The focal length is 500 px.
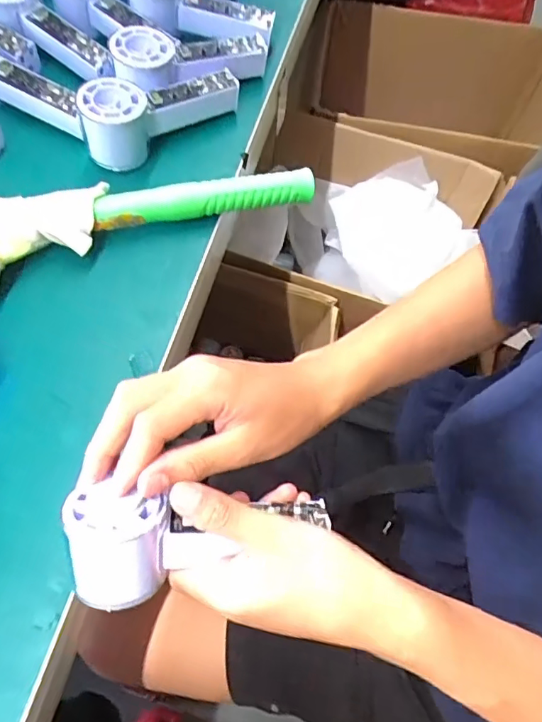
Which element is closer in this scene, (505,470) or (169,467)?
(169,467)

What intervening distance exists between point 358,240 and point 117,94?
0.604 m

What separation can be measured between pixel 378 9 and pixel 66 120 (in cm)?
102.8

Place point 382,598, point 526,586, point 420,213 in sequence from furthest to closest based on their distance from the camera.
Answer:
point 420,213 → point 526,586 → point 382,598

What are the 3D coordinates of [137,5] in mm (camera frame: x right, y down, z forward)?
(-135, -359, 504)

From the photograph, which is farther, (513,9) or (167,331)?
(513,9)

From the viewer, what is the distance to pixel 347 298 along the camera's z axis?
795mm

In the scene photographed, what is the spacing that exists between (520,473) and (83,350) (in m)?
0.343

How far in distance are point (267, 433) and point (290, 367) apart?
56 millimetres

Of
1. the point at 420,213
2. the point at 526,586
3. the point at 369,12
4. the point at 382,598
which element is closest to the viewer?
the point at 382,598

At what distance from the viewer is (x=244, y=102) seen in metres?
0.512

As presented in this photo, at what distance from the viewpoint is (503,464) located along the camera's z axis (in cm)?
36.2

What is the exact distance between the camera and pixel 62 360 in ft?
1.316

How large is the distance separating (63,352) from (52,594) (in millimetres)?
179

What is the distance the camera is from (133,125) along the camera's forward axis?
1.404ft

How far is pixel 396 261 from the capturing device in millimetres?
971

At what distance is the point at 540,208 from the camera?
12.01 inches

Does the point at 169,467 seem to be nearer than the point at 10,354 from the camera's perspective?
Yes

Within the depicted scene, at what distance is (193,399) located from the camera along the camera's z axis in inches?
10.69

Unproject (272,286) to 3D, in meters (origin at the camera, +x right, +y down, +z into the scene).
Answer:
(0.002, -0.125, 0.831)

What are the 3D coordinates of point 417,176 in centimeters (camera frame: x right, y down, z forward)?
(28.2, -35.6, 96.1)

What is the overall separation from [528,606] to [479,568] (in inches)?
1.99

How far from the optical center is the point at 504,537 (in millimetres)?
380
